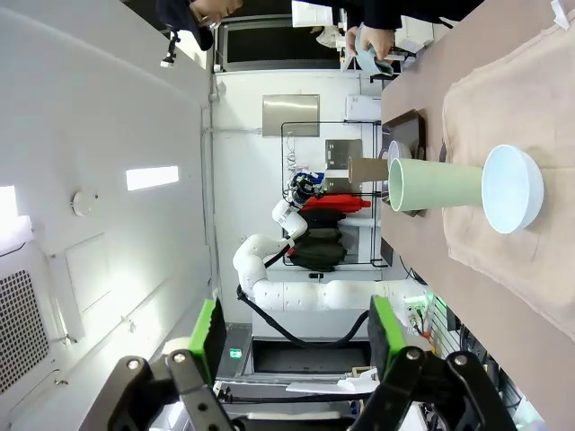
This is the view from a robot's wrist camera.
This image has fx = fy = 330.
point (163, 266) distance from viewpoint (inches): 125
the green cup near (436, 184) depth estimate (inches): 18
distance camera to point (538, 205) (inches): 12
